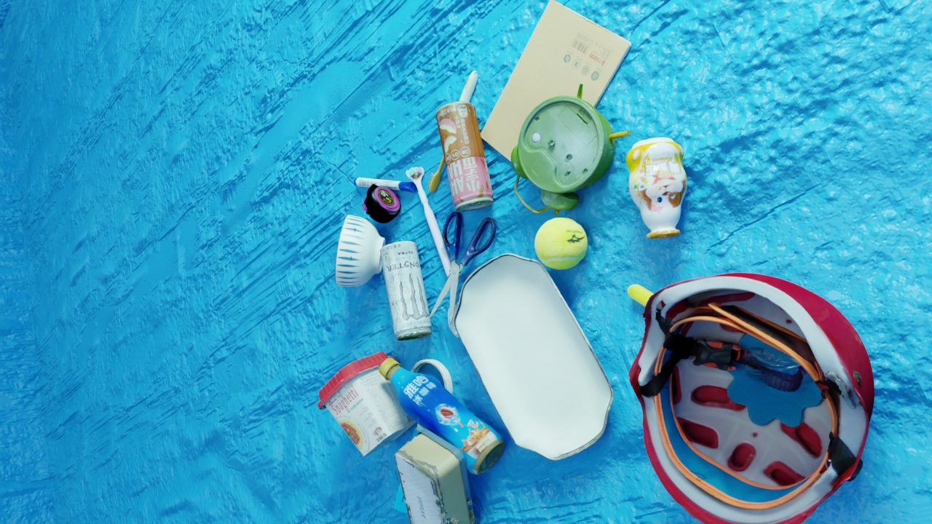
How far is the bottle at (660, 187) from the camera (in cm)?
74.6
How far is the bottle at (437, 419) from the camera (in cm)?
95.3
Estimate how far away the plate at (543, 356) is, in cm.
85.8
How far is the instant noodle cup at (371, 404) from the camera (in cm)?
104.2
